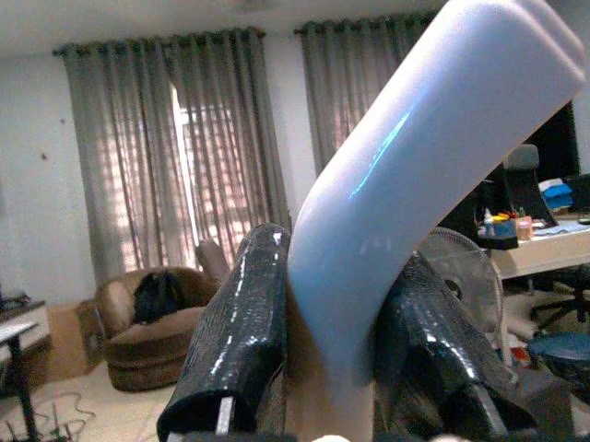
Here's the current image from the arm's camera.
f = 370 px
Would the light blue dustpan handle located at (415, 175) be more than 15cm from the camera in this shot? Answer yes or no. No
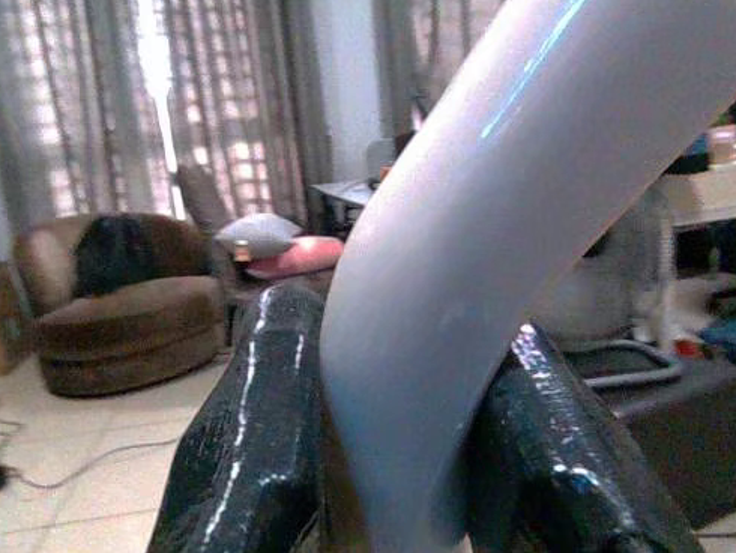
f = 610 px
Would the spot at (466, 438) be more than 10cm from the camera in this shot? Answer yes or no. No
